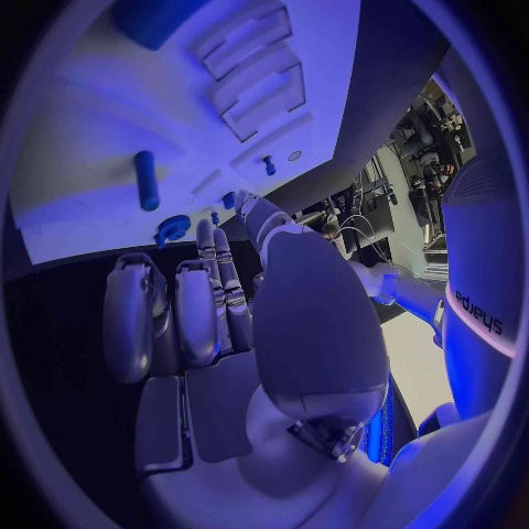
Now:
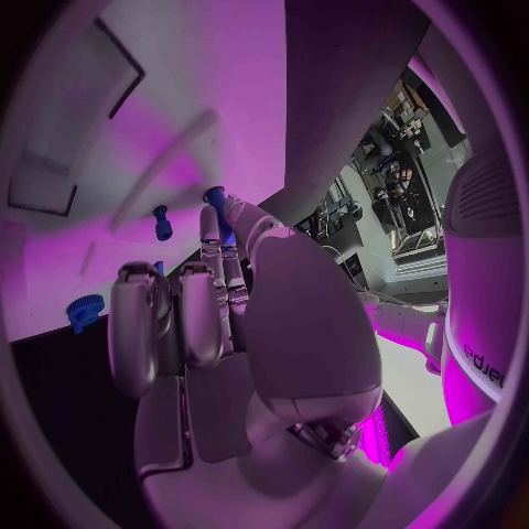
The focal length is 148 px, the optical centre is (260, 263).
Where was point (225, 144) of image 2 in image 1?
[307, 130]
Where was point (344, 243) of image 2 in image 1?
[375, 224]
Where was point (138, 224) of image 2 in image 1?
[249, 165]
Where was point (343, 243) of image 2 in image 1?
[374, 224]
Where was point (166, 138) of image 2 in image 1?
[286, 122]
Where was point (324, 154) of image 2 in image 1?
[362, 140]
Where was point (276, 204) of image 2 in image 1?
[322, 172]
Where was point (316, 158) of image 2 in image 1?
[356, 142]
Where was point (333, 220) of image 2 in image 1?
[367, 200]
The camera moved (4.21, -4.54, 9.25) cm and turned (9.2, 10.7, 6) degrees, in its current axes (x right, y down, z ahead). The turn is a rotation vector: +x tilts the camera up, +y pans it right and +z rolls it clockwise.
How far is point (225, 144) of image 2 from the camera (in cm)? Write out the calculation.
Match in image 1: (307, 130)
Lens distortion: too large to triangulate
Depth ≈ 9.4 cm
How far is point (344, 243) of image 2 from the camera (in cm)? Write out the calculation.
Match in image 1: (375, 224)
Lens distortion: too large to triangulate
Depth ≈ 133.2 cm
